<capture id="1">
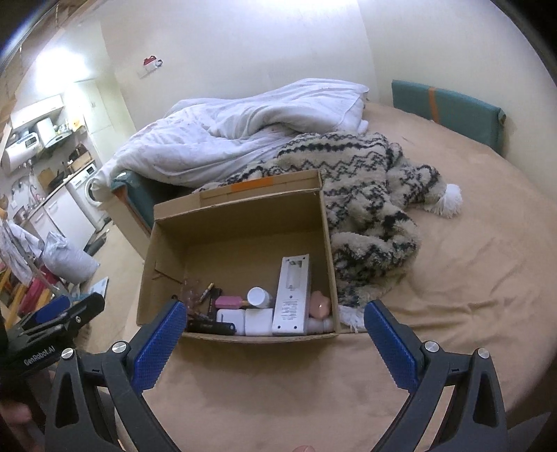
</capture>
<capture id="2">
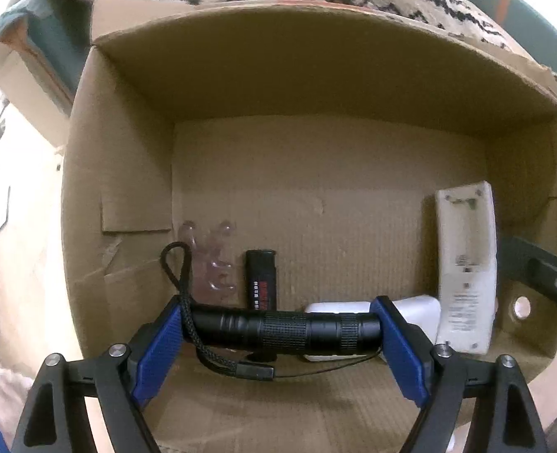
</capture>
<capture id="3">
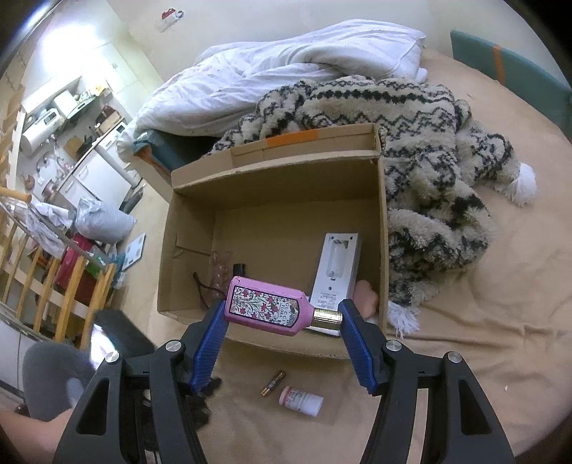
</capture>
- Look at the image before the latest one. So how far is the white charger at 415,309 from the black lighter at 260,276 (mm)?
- Roughly 109 millimeters.
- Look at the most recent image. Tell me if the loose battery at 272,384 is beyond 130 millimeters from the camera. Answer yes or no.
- yes
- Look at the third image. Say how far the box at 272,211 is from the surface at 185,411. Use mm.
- Approximately 309 millimeters.
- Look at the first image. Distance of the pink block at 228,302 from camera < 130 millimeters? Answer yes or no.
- no
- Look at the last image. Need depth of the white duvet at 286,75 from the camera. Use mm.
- It's about 458 millimeters away.
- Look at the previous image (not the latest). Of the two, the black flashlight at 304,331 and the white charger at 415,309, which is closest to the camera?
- The black flashlight, by the look of it.
